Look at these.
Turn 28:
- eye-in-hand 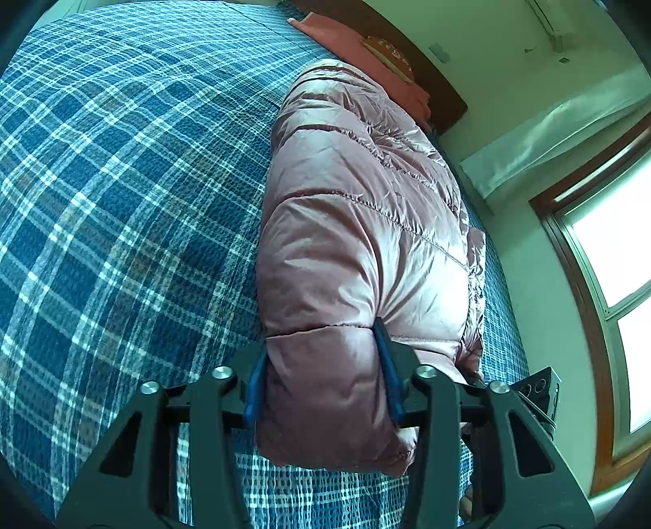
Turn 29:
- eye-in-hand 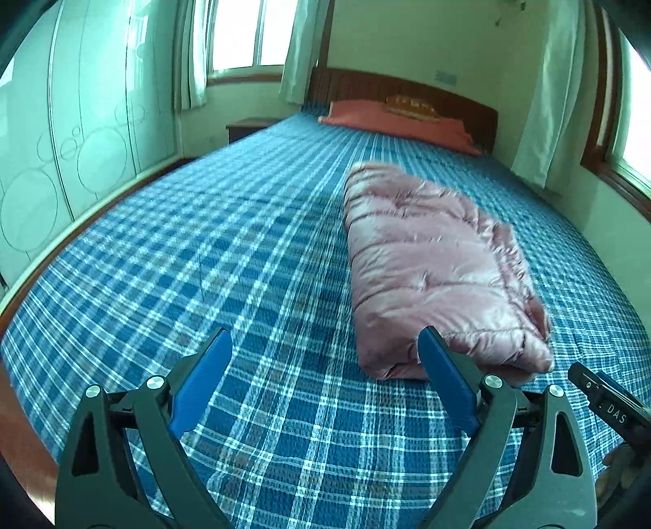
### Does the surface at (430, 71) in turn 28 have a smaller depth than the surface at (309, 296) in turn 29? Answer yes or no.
no

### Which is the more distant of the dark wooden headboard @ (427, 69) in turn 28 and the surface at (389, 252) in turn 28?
the dark wooden headboard @ (427, 69) in turn 28

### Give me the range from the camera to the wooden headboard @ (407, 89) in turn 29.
about 1.509 meters

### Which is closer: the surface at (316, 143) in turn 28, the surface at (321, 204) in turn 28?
the surface at (321, 204) in turn 28

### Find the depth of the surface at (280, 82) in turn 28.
about 0.306 meters

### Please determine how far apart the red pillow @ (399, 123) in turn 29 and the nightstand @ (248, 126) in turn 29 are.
about 1.062 meters

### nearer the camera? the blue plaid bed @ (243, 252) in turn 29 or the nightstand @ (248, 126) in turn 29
the blue plaid bed

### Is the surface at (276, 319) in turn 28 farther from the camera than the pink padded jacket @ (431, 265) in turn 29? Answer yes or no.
no

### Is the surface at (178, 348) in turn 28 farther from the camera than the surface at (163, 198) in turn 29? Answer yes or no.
no

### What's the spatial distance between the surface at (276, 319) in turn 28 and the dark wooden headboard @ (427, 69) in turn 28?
about 2.014 meters

